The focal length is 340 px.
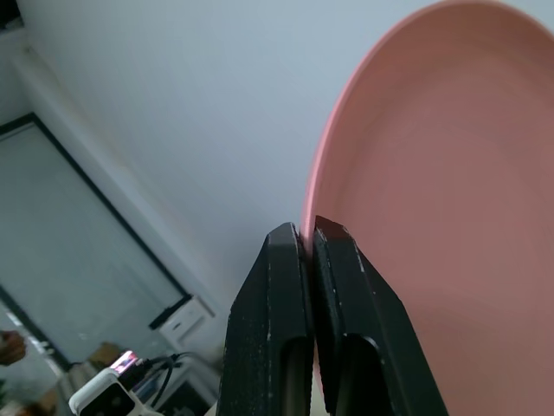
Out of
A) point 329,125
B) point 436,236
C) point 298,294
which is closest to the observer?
point 298,294

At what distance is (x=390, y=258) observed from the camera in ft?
0.41

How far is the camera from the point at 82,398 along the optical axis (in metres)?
0.31

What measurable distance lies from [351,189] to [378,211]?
0.048ft

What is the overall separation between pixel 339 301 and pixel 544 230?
0.15m

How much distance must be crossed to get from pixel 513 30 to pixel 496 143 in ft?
0.15

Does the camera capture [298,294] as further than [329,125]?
No

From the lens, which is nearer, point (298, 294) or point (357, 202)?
point (298, 294)

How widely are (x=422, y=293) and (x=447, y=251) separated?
0.02 meters

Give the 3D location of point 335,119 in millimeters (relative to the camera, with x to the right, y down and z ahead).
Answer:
(17, -24, 90)

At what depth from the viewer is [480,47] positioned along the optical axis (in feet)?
0.45

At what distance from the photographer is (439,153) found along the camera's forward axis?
0.451ft

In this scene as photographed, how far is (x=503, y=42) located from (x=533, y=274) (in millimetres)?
101

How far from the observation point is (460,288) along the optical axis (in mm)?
135

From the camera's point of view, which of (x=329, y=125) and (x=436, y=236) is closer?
(x=329, y=125)

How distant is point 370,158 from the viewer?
0.12 meters

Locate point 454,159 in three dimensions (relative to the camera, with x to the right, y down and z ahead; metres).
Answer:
(0.076, -0.021, 0.141)

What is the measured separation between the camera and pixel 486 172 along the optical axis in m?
0.15

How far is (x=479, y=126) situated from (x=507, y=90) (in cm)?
2.3

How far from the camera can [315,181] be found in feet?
0.29

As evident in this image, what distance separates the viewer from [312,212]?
0.283 feet

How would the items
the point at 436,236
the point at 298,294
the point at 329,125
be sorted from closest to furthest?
1. the point at 298,294
2. the point at 329,125
3. the point at 436,236

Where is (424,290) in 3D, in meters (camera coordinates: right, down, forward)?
(0.058, 0.031, 0.127)
